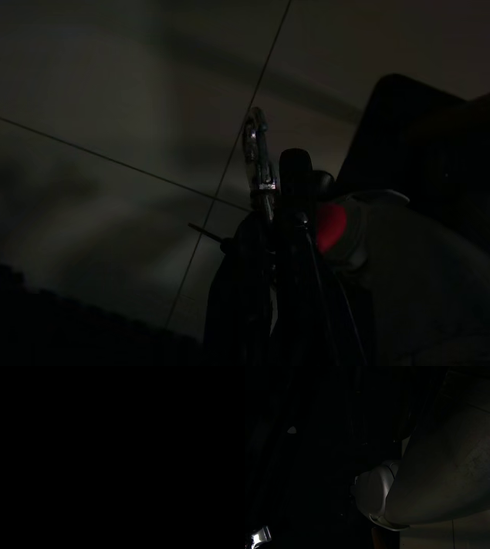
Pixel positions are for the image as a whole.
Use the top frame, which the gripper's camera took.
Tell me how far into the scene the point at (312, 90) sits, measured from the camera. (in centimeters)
about 61cm
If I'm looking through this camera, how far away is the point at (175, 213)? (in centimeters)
about 64cm
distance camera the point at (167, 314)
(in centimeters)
about 67cm
